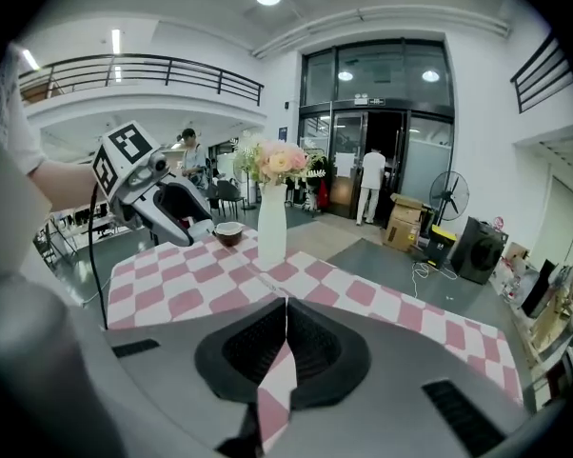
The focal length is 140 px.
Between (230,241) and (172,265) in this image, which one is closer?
(172,265)

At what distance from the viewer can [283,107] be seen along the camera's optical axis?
3.226m

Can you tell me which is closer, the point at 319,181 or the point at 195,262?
the point at 195,262

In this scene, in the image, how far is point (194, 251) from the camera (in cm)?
47.4

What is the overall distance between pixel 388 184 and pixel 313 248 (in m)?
2.269

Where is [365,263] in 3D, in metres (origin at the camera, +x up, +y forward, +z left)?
(-0.452, 1.733, -1.033)

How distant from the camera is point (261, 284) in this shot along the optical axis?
36.1cm

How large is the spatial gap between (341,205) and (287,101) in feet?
10.135

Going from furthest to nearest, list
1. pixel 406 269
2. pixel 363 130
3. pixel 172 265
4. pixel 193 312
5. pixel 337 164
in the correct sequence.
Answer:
pixel 337 164
pixel 363 130
pixel 406 269
pixel 172 265
pixel 193 312

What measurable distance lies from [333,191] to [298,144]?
1.654 m

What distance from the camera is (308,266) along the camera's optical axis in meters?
0.444

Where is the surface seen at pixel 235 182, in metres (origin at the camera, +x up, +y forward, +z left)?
(0.957, 2.804, 1.044)

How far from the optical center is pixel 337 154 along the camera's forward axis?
3.063 m

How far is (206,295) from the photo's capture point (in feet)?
1.011

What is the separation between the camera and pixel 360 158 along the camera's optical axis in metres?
2.753

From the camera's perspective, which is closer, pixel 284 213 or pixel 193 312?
pixel 193 312

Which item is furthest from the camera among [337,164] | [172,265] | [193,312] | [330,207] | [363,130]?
[330,207]

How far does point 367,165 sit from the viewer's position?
8.128 ft

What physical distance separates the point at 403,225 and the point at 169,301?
2694 millimetres

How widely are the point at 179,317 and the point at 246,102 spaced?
497.2 cm

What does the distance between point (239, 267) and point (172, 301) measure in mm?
204

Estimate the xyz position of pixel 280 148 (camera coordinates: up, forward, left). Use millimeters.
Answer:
(164, 270, 13)

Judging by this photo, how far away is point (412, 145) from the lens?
2.009m
